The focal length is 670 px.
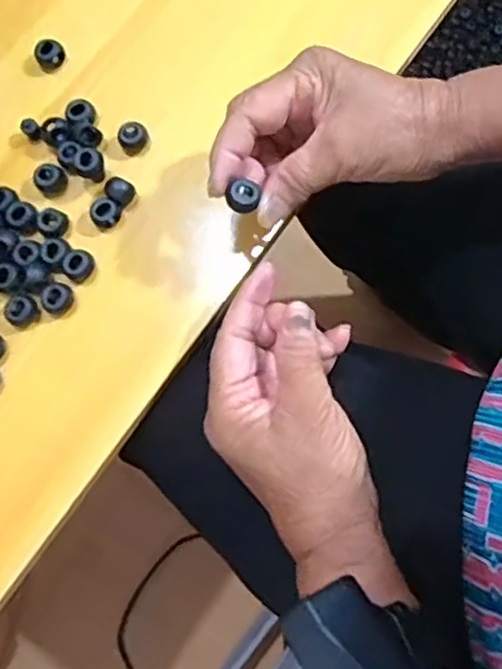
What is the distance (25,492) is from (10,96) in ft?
0.780

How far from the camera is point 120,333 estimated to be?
403 mm

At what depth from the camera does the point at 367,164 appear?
0.317 m

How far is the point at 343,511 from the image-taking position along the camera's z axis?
31.9 centimetres

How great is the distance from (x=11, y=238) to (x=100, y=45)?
0.134 metres

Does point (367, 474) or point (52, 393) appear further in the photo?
point (52, 393)

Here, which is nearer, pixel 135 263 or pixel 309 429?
pixel 309 429

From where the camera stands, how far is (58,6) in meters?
0.425

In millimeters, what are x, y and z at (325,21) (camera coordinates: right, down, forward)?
(49, -208, 420)

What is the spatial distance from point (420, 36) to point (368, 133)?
0.154 metres

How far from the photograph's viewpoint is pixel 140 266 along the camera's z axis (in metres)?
0.401

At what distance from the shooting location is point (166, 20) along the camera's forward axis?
0.420 metres

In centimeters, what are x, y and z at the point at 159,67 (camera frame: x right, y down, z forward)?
(-5.8, -17.1, 41.7)

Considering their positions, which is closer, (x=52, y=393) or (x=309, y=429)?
(x=309, y=429)

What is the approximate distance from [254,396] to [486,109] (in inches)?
7.21

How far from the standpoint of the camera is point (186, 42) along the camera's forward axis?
42.0 cm

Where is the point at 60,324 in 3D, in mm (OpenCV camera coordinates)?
(-108, -8, 399)

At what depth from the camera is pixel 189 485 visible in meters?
0.423

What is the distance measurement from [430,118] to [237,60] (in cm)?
16.4

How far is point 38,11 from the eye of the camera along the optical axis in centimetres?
42.7
